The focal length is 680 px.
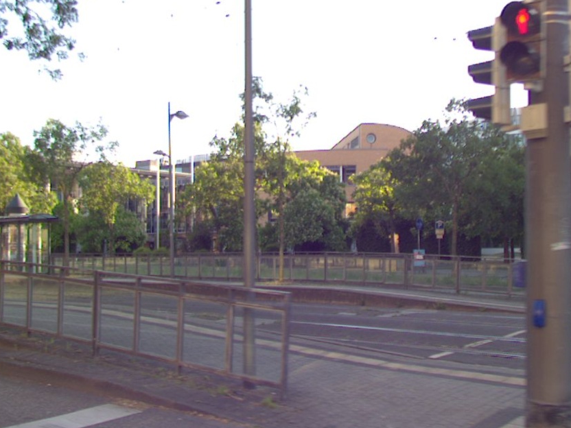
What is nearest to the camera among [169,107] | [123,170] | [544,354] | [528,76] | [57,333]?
[528,76]

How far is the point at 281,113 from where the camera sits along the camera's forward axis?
20.7 meters

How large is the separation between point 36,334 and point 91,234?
189 feet

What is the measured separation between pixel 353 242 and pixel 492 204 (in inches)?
639

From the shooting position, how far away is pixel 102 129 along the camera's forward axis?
92.5 feet

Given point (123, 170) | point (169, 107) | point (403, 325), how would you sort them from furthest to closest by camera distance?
1. point (123, 170)
2. point (169, 107)
3. point (403, 325)

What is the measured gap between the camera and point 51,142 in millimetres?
28803

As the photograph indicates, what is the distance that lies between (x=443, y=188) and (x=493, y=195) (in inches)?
120

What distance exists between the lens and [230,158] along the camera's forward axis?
37310mm

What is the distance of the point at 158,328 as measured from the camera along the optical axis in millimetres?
10239

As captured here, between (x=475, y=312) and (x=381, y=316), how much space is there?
2080mm

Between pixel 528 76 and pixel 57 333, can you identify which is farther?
pixel 57 333

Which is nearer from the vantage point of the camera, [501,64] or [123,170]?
[501,64]

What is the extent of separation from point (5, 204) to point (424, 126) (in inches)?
1376

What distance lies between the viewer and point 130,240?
63048 millimetres

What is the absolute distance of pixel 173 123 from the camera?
25.8 meters

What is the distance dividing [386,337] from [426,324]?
91.5 inches

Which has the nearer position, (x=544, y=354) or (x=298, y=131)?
(x=544, y=354)

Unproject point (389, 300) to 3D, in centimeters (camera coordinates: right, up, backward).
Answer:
(245, -198, -1605)

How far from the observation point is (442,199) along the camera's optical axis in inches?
1318

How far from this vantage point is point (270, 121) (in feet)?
68.3

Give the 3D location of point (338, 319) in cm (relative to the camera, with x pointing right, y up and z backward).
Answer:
(111, -213, -1414)

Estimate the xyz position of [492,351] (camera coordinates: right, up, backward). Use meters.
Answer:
(2.79, -1.80, -9.18)
